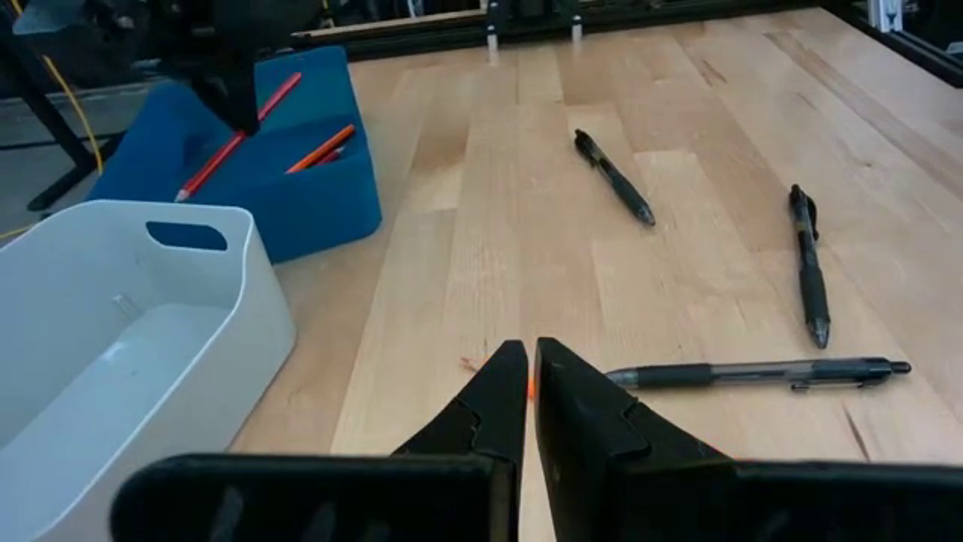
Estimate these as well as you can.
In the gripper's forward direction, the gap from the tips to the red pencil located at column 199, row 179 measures 0.351 m.
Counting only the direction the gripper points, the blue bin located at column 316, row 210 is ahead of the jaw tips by 0.230 m.
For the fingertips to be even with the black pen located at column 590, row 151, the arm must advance 0.309 m.
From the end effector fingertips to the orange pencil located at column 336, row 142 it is 0.407 m.
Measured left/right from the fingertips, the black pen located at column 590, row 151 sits 0.074 m right.
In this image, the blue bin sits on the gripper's left.
